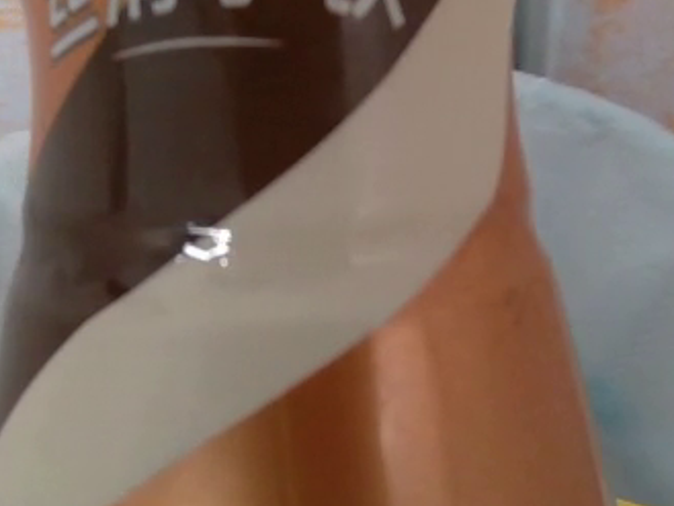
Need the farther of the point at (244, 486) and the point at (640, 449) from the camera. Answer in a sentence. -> Between the point at (640, 449) and the point at (244, 486), the one that lies farther from the camera is the point at (640, 449).
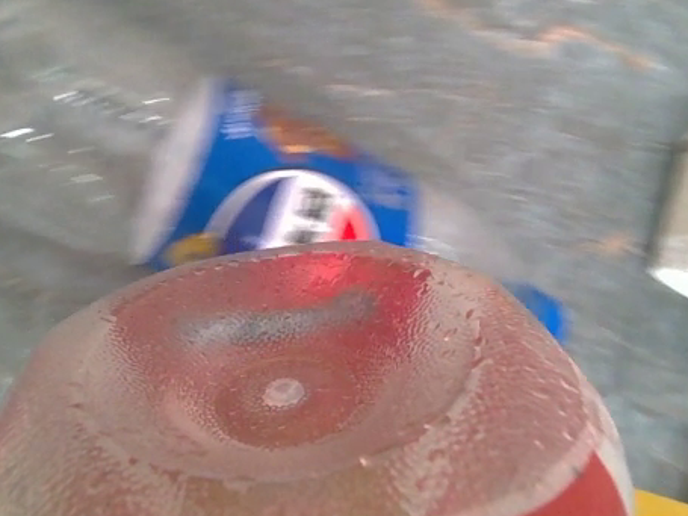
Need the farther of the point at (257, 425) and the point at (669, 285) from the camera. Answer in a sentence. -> Between the point at (669, 285) and the point at (257, 425), the one that lies farther from the camera is the point at (669, 285).
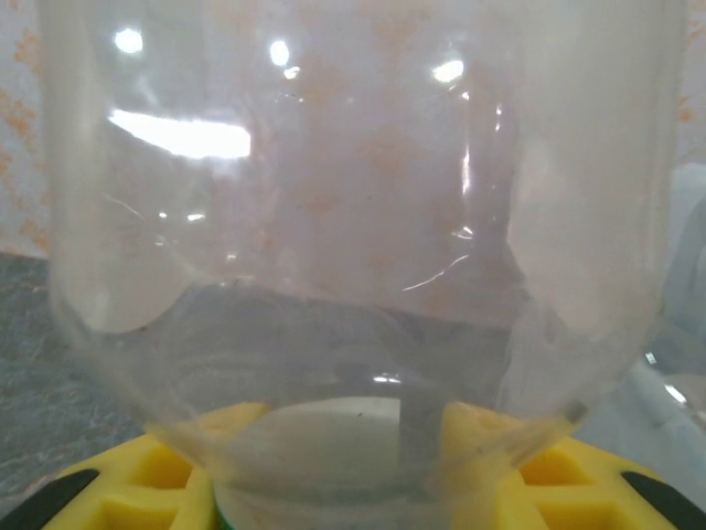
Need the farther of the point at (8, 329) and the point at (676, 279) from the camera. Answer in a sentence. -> Between the point at (676, 279) and the point at (8, 329), the one that lies farther from the camera is the point at (8, 329).
